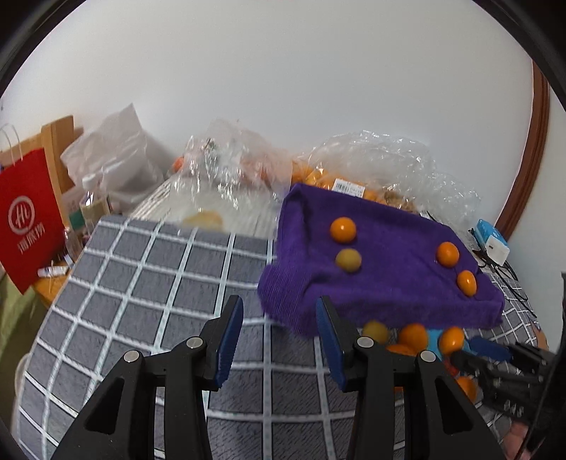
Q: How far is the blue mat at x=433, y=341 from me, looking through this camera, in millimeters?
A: 173 mm.
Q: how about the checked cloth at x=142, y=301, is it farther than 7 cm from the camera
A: Yes.
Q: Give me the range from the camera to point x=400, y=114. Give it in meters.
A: 0.362 m.
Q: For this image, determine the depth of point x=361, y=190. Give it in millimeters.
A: 365 mm.
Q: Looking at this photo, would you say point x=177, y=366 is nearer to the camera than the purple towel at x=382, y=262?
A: Yes.
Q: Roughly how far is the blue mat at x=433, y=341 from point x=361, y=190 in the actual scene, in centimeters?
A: 27.9 cm.
